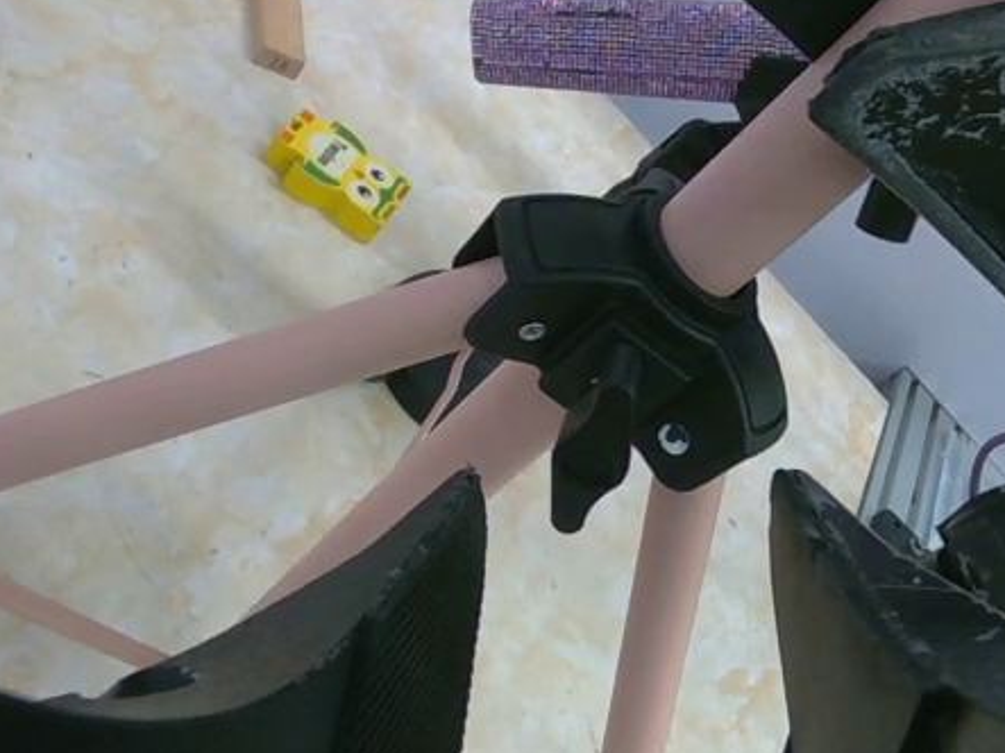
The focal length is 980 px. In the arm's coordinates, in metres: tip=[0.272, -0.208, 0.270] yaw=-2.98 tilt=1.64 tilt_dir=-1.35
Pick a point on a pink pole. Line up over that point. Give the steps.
Pink pole: at (389, 332)
Where the gripper would land: (601, 517)
Offset right in the image ≈ -0.037 m
Offset up in the image ≈ 0.026 m
Image right, in the arm's axes = (cos(yaw), sin(yaw)) = (cos(-2.98), sin(-2.98)) = (-0.987, -0.161)
Image up, in the arm's axes = (-sin(yaw), cos(yaw)) = (0.161, -0.987)
Move = offset right · image right + offset up · image up = -0.037 · (-0.987, -0.161) + 0.026 · (0.161, -0.987) = (0.041, -0.020) m
Target = tip + move = (0.272, -0.208) + (0.041, -0.020) = (0.313, -0.228) m
Distance to move = √(0.041² + (-0.020)²) = 0.046 m
Lined up before the move (within 0.02 m)? 0.046 ≥ 0.02, so no
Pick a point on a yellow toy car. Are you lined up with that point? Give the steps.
Yellow toy car: at (334, 175)
Where the gripper would land: (601, 517)
Offset right in the image ≈ -0.023 m
Offset up in the image ≈ 0.342 m
Image right, in the arm's axes = (cos(yaw), sin(yaw)) = (cos(-2.98), sin(-2.98)) = (-0.987, -0.161)
Image up, in the arm's axes = (-sin(yaw), cos(yaw)) = (0.161, -0.987)
Move = offset right · image right + offset up · image up = -0.023 · (-0.987, -0.161) + 0.342 · (0.161, -0.987) = (0.078, -0.334) m
Target = tip + move = (0.272, -0.208) + (0.078, -0.334) = (0.350, -0.542) m
Distance to move = √(0.078² + (-0.334)²) = 0.343 m
Lined up (within 0.02 m)? 0.343 ≥ 0.02, so no
